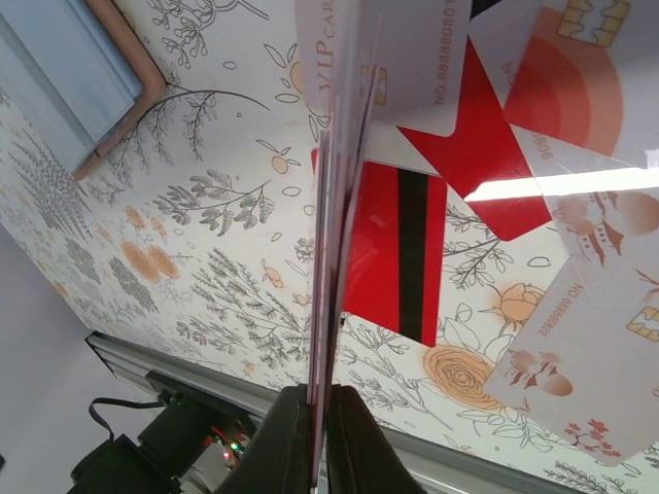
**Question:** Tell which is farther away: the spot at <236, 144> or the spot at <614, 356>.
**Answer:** the spot at <236, 144>

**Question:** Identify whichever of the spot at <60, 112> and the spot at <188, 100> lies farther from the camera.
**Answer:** the spot at <60, 112>

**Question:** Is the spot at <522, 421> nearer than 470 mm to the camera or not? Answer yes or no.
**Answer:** yes

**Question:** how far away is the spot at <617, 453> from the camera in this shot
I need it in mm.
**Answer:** 167 mm

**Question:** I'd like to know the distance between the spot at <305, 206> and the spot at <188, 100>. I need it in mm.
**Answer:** 69 mm

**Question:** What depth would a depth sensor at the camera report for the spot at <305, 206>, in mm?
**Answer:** 187 mm

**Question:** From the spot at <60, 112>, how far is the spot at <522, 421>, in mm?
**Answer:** 280 mm

